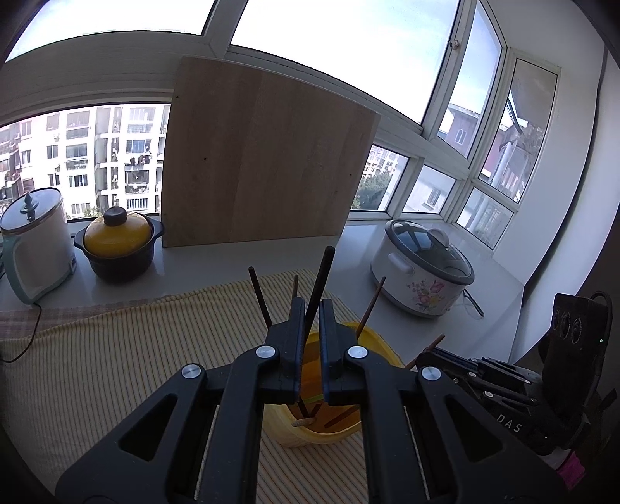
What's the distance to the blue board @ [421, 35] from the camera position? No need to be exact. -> I can't see the blue board here.
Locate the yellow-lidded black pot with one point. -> [116, 244]
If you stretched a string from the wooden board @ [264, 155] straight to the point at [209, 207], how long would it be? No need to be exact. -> 164 millimetres
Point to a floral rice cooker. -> [422, 268]
